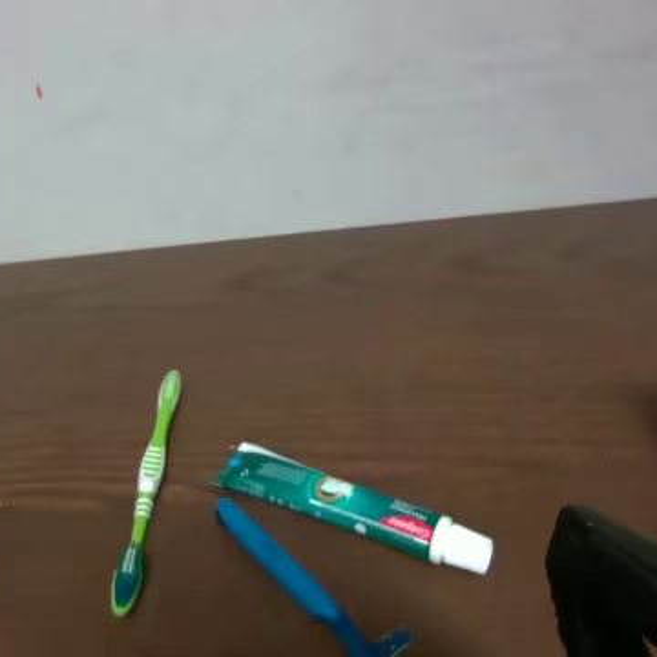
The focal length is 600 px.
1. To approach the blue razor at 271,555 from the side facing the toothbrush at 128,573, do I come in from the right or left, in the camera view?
Left
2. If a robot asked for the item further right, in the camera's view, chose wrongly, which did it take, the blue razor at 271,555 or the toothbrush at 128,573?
The toothbrush
